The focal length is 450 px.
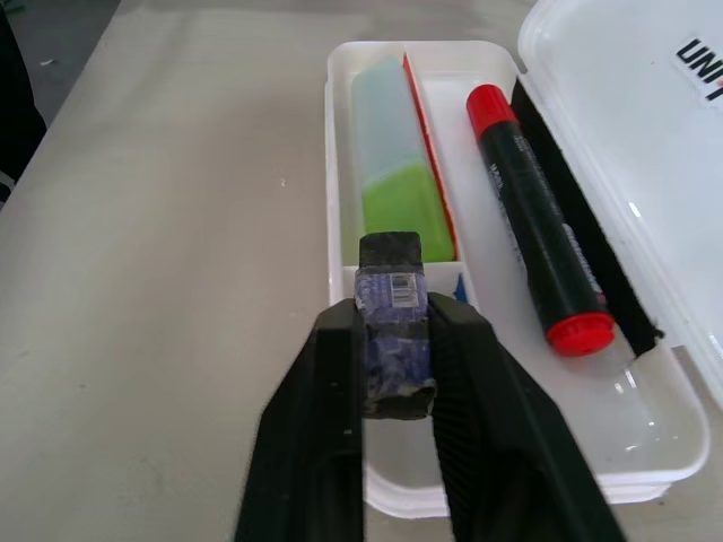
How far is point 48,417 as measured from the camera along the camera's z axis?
131 mm

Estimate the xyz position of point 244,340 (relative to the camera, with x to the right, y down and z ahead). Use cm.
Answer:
(-3.6, 2.3, 14.5)

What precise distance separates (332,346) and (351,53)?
17.5 cm

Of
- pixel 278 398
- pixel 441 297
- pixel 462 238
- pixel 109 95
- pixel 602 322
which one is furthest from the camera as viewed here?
pixel 109 95

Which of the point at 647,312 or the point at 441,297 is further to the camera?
the point at 647,312

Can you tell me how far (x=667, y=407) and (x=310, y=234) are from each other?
0.418 ft

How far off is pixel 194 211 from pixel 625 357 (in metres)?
0.163

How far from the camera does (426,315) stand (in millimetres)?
90

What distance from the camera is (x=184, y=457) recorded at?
0.406 ft

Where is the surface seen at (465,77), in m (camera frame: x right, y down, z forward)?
(0.056, -0.098, 0.226)

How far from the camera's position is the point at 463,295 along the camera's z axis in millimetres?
136

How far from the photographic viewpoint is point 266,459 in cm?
6.1

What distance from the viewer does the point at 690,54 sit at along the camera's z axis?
142 millimetres

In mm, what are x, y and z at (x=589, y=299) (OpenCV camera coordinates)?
(70, 9, 132)

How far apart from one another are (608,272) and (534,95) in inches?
3.74

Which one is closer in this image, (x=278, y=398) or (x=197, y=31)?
(x=278, y=398)

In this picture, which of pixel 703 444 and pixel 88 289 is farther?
pixel 88 289

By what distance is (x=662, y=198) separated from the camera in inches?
5.69

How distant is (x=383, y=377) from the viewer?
83 millimetres

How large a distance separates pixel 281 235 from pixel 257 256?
0.043ft

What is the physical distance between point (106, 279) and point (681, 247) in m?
0.193

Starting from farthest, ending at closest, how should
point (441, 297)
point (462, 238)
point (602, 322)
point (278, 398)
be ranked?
point (462, 238) → point (602, 322) → point (441, 297) → point (278, 398)

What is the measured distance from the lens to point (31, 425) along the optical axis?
0.130 meters
